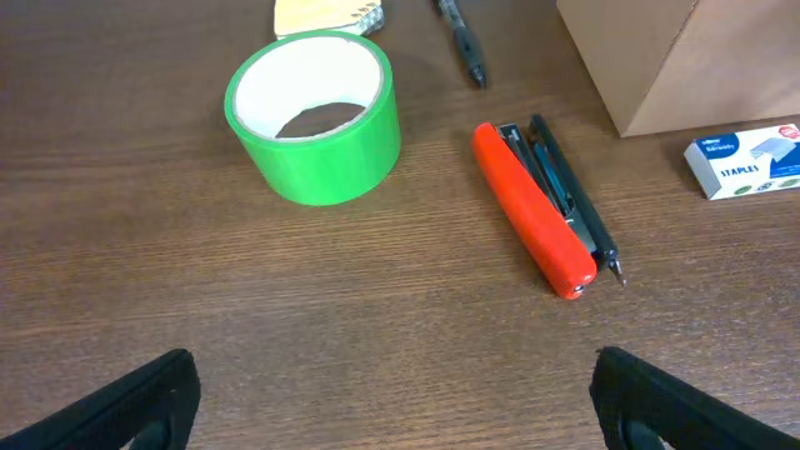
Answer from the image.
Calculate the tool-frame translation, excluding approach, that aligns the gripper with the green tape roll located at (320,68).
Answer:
49 millimeters left / 50 millimeters up
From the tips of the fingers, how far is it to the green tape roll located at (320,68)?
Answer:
205 millimeters
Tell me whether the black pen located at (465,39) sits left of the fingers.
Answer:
No
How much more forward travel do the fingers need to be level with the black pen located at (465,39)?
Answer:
240 millimeters
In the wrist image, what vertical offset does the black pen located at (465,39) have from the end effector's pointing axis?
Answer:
65 millimeters up
